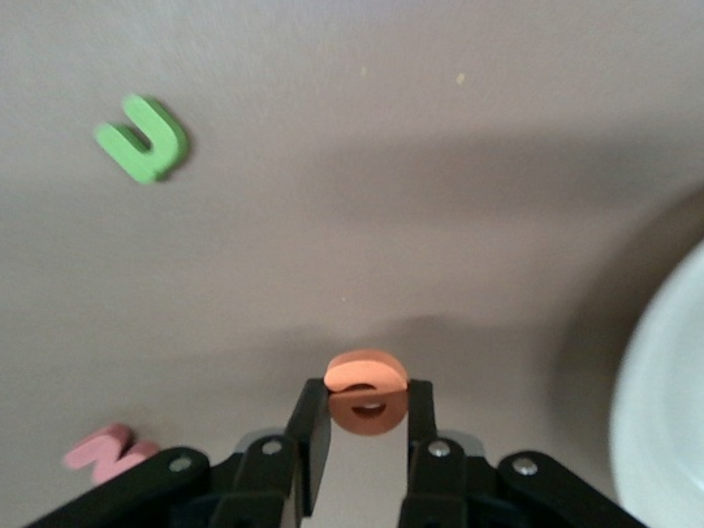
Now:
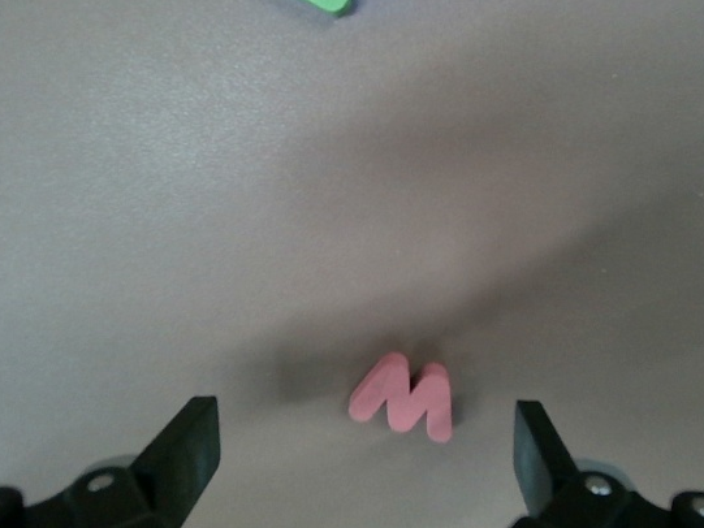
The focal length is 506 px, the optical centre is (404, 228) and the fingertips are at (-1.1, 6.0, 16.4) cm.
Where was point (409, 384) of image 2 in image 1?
[117, 455]
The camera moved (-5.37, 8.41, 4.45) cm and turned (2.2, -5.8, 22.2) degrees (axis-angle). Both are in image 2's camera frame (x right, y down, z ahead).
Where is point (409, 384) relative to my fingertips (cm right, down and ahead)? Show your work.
In image 1: (117, 455)
Lens distortion: small
With the camera's turn undone = (117, 455) rotated by (-2.2, 5.8, -22.2) degrees = (281, 549)
Disparity in y = 549 - 384 = 165 px
Pixels from centre = 549 - 228 = 321 px
Depth = (focal length × move down - pixels from centre × move ahead) / disparity = (506 × 8.41 - 321 × 4.45) / 165 = (4255.46 - 1428.45) / 165 = 2827.01 / 165 = 17.1 cm
Right of the camera = (x - centre x) × depth / focal length = (409 - 404) × 17.1 / 506 = 0.2 cm
Down from the camera = (y - centre y) × depth / focal length = (384 - 228) × 17.1 / 506 = 5.3 cm
Offset = (right, down, depth) - fingertips = (0.2, 5.3, 17.1) - (-1.1, 6.0, 16.4) = (1.3, -0.7, 0.7) cm
Would closing now pinch that exact spot? maybe
